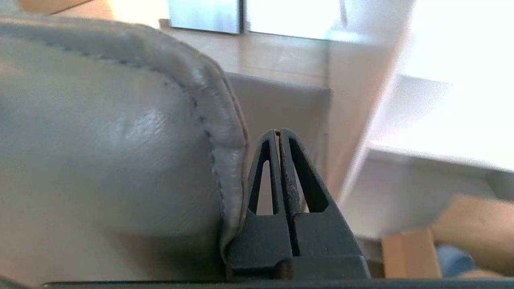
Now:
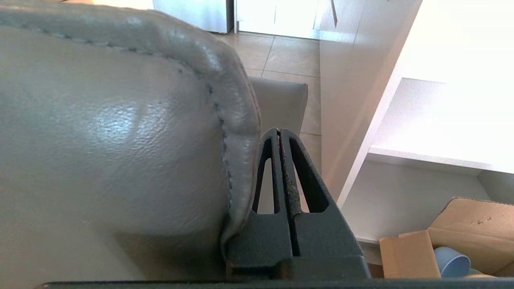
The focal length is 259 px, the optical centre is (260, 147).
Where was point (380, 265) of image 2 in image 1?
[381, 264]
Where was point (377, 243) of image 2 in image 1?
[379, 241]
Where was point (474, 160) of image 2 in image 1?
[474, 158]
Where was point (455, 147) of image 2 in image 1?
[456, 146]
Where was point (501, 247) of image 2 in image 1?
[503, 245]
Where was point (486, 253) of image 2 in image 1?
[489, 252]
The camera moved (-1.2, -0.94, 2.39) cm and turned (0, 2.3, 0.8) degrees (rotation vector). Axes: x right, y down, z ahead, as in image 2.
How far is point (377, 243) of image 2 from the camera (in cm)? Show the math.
In image 1: (379, 241)
Lens distortion: small
Without the rotation = (379, 241) rotated by (0, -2.3, -0.8) degrees = (368, 238)
Shift in x = 368 - 377 = -9 px, too small to triangulate
Depth ≈ 72.8 cm
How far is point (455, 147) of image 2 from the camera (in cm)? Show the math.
In image 1: (456, 146)
Lens distortion: small
Without the rotation = (456, 146) rotated by (0, -2.3, -0.8) degrees = (440, 143)
Shift in x = 440 - 455 = -15 px
Pixels from centre = 440 - 260 = 180 px
Depth = (focal length × move right - pixels from centre × move ahead) / shift = (259 × (-1.2) - 180 × 2.39) / (-15) = (-310.8 - 430.2) / (-15) = -741 / (-15) = 49.4 cm
